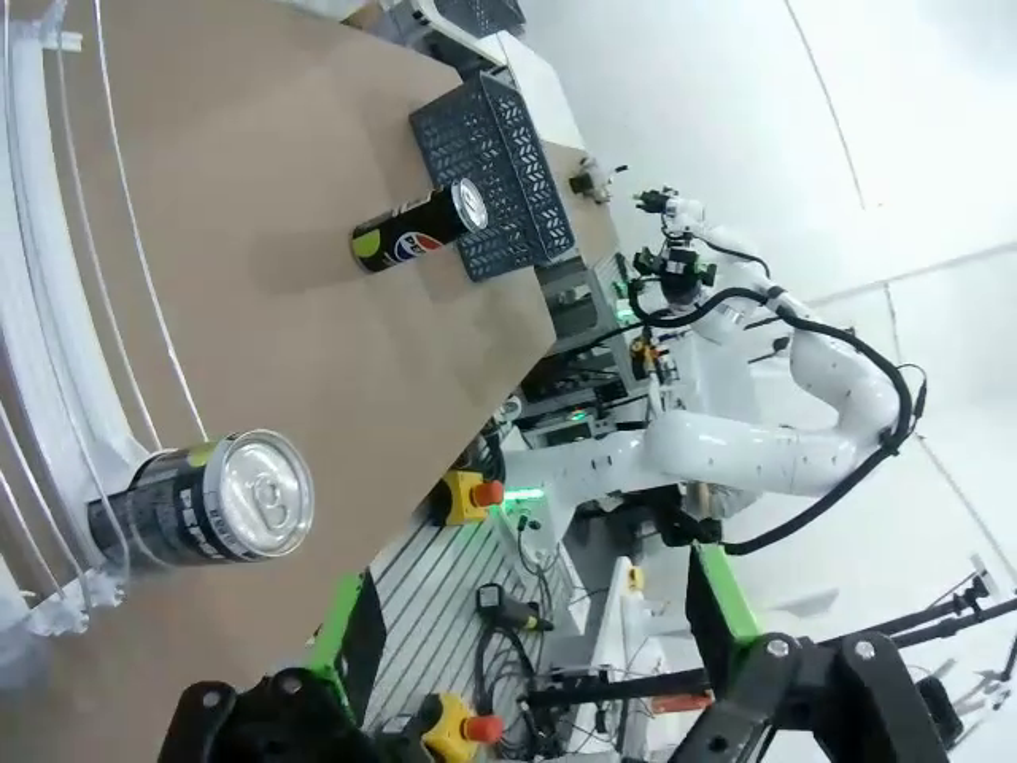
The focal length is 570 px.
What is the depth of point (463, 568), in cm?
88.6
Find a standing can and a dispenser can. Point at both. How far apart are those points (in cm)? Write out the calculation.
Standing can: pixel (415, 231), depth ≈ 56.0 cm
Dispenser can: pixel (207, 501), depth ≈ 20.4 cm
Difference in the image plane ≈ 22.1 cm
Depth difference = 56.0 - 20.4 = 35.6 cm
Distance = √(difference in the image plane² + depth difference²) = √(22.1² + 35.6²) = 41.9 cm
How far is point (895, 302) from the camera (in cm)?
311.4
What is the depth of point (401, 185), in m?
0.707
